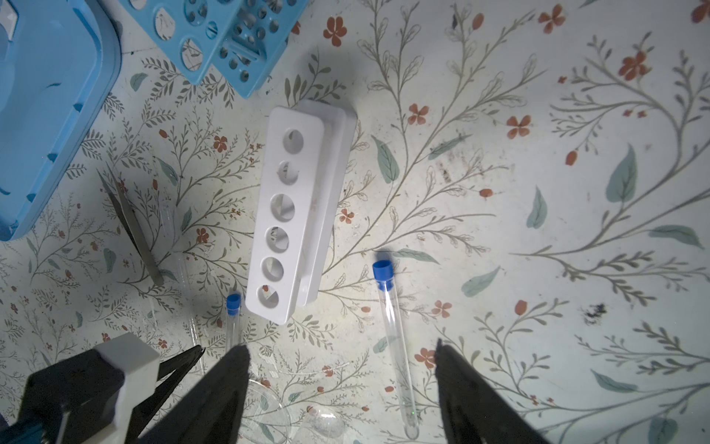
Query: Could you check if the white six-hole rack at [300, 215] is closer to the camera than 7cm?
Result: nope
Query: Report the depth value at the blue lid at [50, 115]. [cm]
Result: 26.0
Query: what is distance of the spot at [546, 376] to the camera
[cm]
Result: 18.8
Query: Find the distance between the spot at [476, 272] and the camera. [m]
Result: 0.185
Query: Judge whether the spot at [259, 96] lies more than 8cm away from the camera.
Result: yep
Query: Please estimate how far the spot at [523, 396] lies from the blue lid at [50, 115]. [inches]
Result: 20.1
